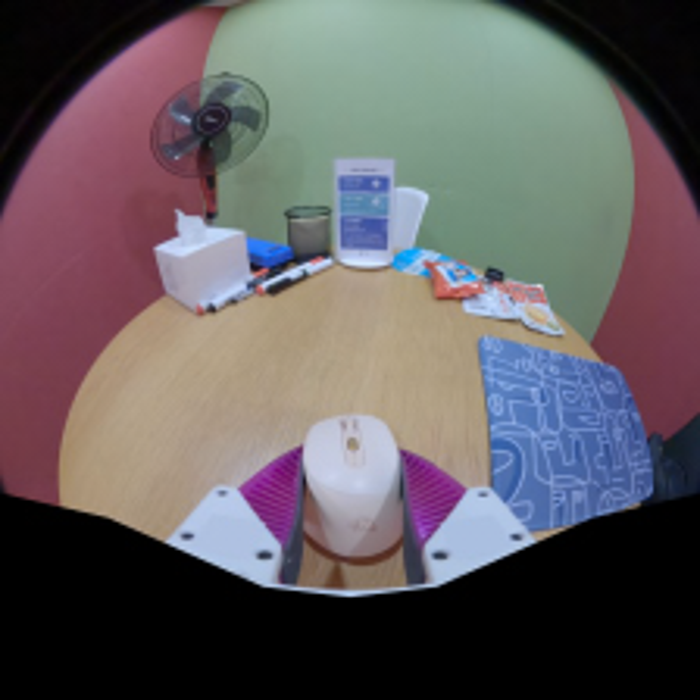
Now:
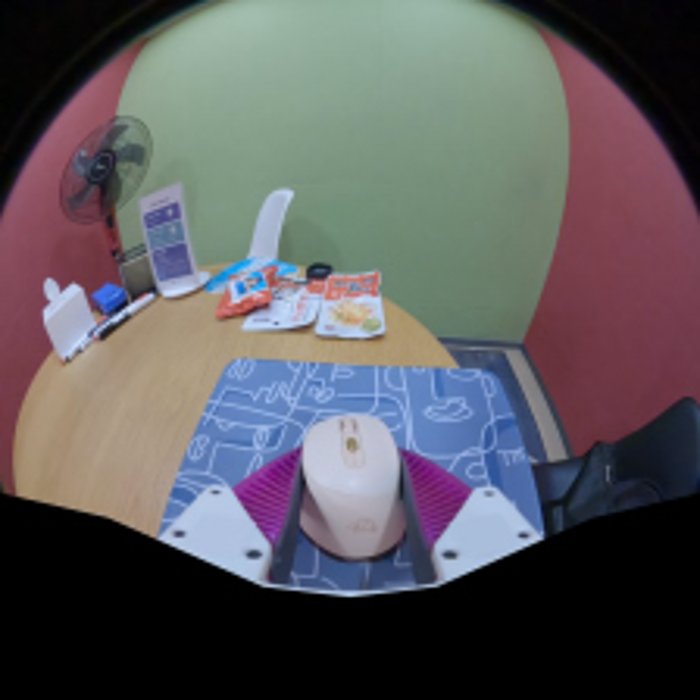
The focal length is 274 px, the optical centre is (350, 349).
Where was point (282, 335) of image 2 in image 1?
[501, 323]
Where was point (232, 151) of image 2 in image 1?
[347, 140]
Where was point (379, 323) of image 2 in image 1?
[557, 326]
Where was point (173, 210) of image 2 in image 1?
[380, 183]
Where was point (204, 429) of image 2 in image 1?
[494, 390]
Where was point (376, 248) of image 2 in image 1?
[474, 258]
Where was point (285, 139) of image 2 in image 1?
[403, 139]
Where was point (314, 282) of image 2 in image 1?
[498, 284]
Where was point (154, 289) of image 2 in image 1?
[331, 255]
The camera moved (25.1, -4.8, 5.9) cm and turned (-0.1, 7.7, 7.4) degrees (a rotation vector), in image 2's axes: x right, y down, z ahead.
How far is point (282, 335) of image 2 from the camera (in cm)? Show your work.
Same point in image 1: (501, 323)
Lens distortion: too large to triangulate
Estimated depth ≈ 32.9 cm
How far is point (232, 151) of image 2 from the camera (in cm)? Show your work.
Same point in image 1: (347, 140)
Lens distortion: too large to triangulate
Estimated depth ≈ 85.6 cm
